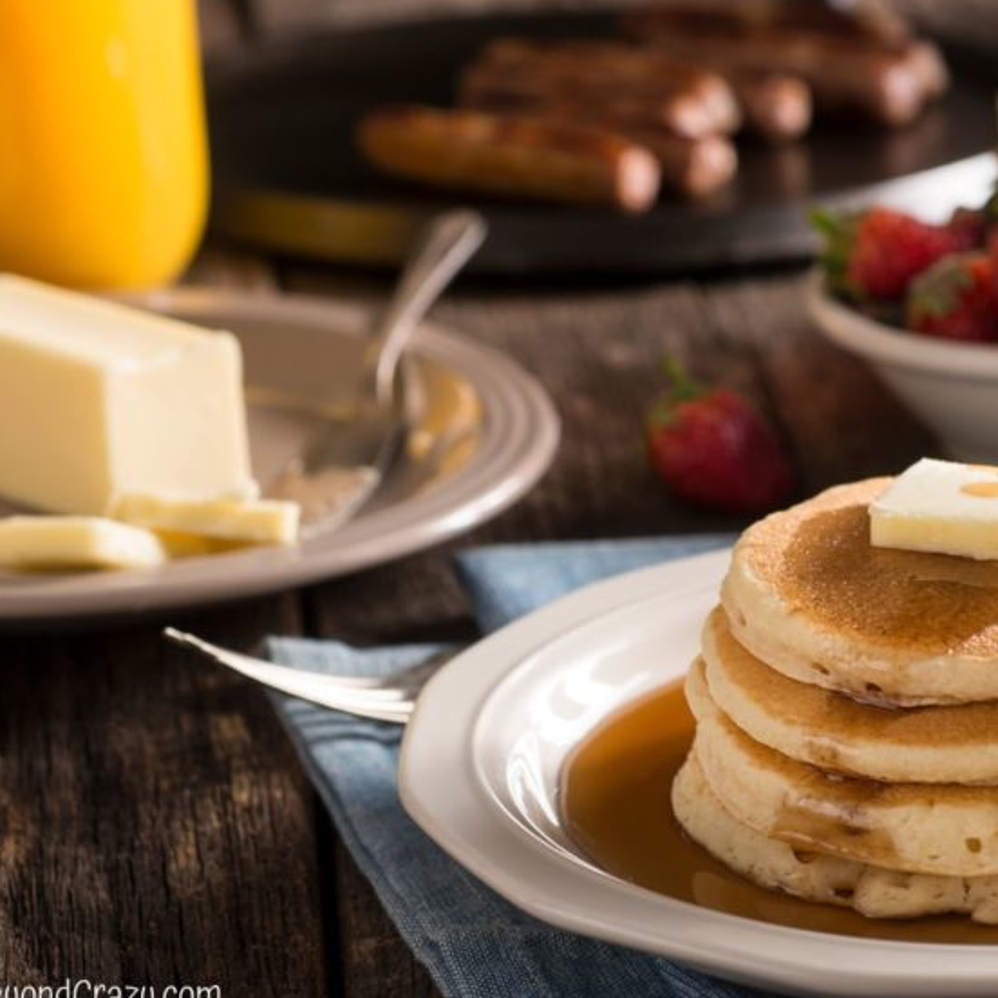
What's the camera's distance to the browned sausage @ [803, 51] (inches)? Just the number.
42.2

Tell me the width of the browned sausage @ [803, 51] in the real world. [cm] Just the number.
2.2

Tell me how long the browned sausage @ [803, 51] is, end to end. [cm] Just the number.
10.1

